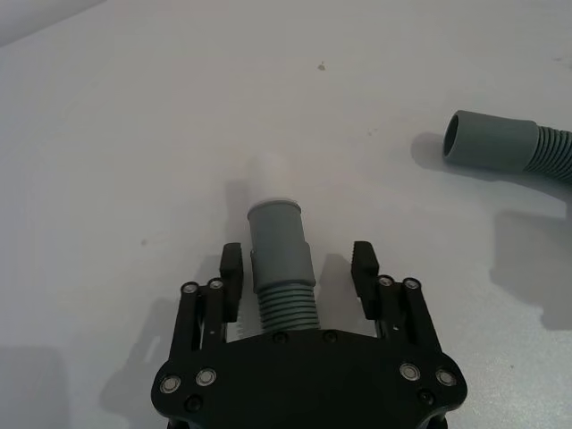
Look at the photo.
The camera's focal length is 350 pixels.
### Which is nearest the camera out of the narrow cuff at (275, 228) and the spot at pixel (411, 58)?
The narrow cuff at (275, 228)

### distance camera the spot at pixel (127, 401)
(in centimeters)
14.2 centimeters

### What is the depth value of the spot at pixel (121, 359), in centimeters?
15.0 centimeters

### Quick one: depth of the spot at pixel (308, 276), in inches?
6.0 inches

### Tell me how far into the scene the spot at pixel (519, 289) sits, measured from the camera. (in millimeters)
174 millimeters

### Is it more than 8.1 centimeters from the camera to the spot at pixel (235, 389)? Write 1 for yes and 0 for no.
1

